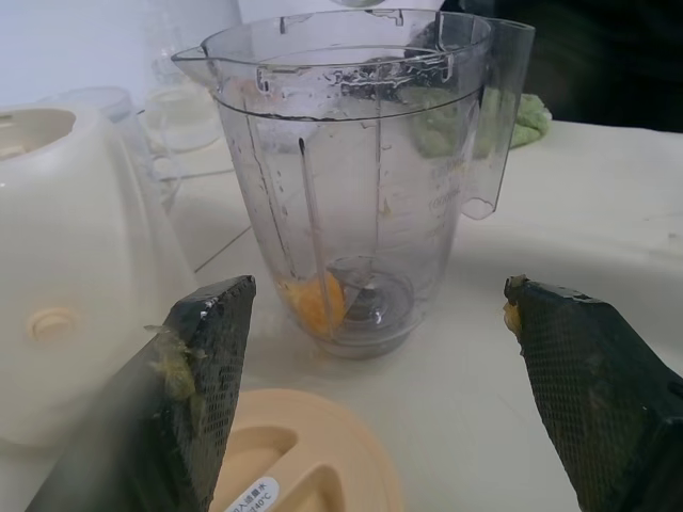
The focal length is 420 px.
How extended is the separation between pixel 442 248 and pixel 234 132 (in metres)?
0.128

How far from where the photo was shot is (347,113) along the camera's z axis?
0.147 m

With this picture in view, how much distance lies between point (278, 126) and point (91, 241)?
0.333 ft

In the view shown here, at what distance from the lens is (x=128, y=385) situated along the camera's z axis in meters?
0.059

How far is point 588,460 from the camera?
68 mm

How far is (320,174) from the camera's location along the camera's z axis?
0.163 m

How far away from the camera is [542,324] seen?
8.4 centimetres

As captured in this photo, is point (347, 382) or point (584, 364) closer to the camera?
point (584, 364)

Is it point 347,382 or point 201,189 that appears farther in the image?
point 201,189

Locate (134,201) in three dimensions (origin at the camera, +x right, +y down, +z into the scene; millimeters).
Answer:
(-101, -28, 207)

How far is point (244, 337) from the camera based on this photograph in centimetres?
9.6

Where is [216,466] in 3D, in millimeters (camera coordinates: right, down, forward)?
(-22, 37, 72)

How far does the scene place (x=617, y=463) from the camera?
62mm

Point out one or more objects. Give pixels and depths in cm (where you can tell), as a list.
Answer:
- table (598, 212)
- blender jar (356, 181): 16.6 cm

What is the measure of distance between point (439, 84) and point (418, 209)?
57 millimetres

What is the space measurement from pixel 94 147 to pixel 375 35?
15.7 centimetres

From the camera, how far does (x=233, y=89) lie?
0.509 feet
